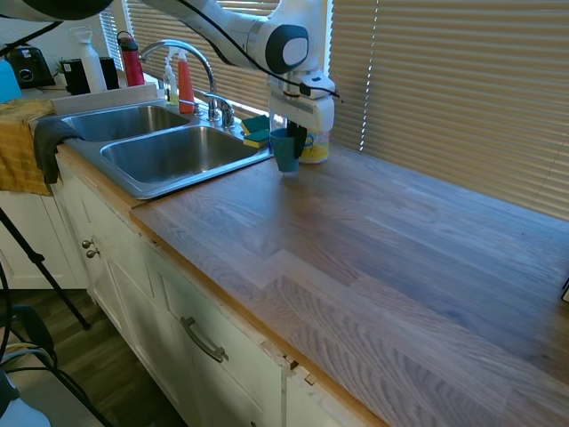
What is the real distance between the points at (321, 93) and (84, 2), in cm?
46.8
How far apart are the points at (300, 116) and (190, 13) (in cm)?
35.0
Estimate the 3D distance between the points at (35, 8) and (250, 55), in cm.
37.8
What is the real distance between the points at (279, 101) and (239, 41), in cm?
20.0
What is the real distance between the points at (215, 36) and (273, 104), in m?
0.23
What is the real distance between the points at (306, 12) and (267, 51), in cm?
11.3
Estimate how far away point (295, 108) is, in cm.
77.8
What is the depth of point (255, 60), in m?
0.63
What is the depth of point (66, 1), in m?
0.29
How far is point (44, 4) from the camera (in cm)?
29.5
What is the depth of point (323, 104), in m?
0.71
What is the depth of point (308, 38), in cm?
64.1
